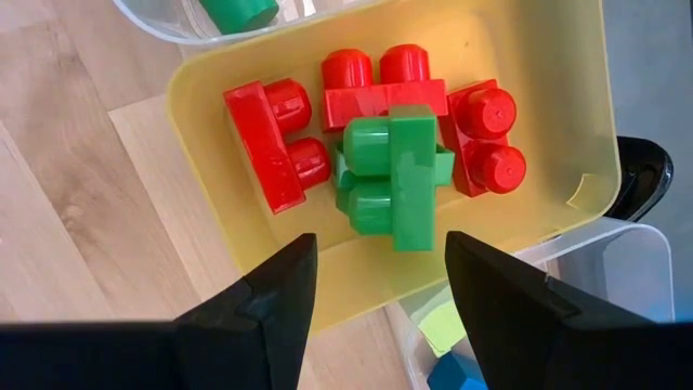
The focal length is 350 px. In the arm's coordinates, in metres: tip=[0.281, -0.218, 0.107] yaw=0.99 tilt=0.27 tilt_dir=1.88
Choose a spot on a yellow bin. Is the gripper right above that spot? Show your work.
Yellow bin: pixel (527, 42)
Where the gripper would land: (345, 213)
Gap right in the image: about 0.106 m
Gap up in the image: about 0.090 m
Image right, in the arm's axes = (cos(yaw), sin(yaw)) = (cos(0.99), sin(0.99)) = (0.549, 0.836)
Image up, in the arm's axes = (-sin(yaw), cos(yaw)) = (-0.836, 0.549)
Move = gap right * image right + gap up * image up = 0.106 * (0.549, 0.836) + 0.090 * (-0.836, 0.549) = (-0.017, 0.138) m
Goal = tip + move = (0.281, -0.218) + (-0.017, 0.138) = (0.264, -0.080) m
Length of the move = sqrt((-0.017)^2 + 0.138^2) = 0.139 m
Lined up (within 0.02 m)? 0.139 >= 0.02, so no
